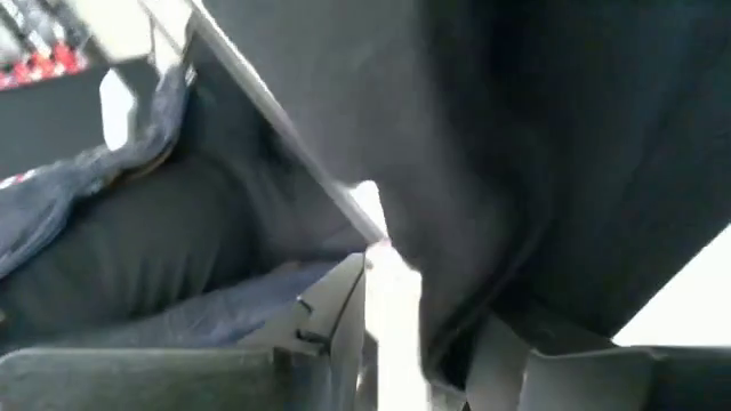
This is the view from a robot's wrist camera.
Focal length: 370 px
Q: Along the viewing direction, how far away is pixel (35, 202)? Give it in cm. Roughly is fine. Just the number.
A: 55
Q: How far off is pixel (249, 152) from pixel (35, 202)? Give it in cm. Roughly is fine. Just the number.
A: 36
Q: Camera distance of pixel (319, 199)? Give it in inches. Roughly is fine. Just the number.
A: 27
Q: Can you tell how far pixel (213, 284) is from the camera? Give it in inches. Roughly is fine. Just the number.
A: 26
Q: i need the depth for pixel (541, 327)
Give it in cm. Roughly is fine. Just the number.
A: 6
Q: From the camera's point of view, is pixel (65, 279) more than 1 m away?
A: No.
